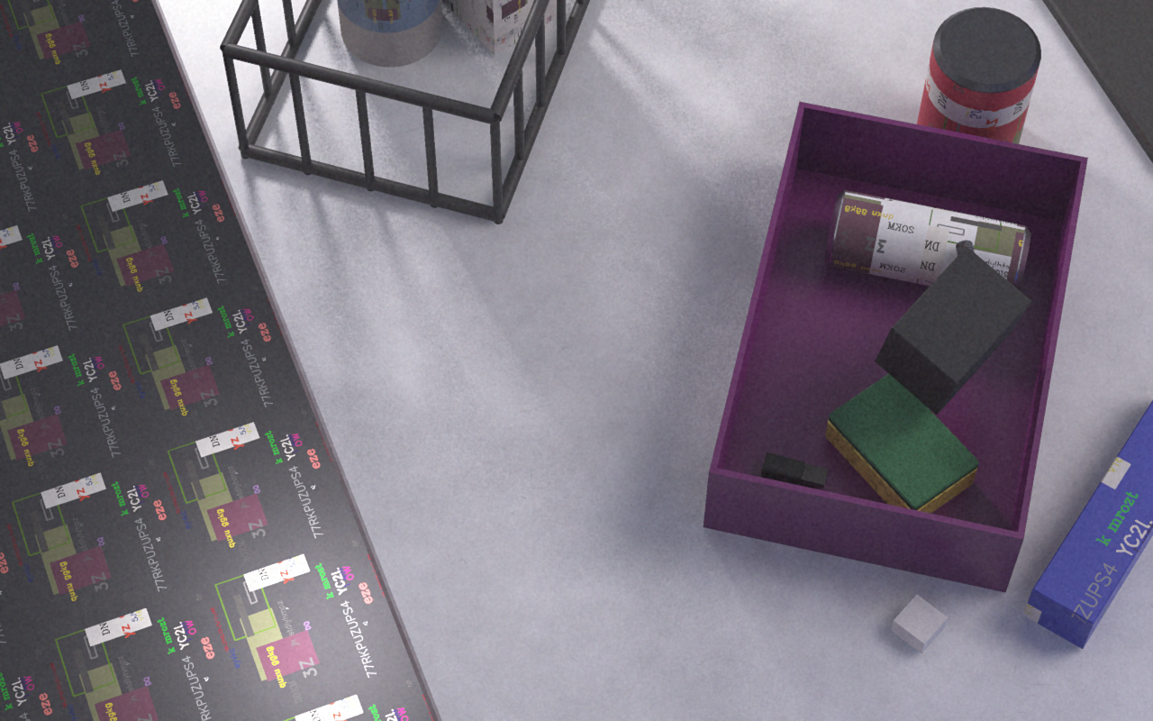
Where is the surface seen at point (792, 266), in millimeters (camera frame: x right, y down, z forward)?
(150, -66, 1764)

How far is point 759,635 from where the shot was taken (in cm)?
162.0

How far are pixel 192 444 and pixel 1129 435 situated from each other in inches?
48.58

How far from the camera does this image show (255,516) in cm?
261.5

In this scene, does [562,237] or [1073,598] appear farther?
[562,237]

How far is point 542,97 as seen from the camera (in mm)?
1815

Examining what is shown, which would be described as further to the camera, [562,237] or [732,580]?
[562,237]

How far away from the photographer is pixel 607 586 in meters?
1.638

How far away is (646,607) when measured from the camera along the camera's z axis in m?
1.630

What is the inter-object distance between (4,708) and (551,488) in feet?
3.366

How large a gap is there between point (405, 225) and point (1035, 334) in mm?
444

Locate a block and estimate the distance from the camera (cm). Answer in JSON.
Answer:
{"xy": [919, 624], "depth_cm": 160.9}

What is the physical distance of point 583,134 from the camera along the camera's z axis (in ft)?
5.989

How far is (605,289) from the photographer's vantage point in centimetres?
175.7

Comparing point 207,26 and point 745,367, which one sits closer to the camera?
point 745,367

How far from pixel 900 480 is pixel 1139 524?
0.506ft

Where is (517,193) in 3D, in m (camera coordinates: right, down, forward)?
(-0.042, -0.119, 1.798)

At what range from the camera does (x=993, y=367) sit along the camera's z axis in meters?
1.722
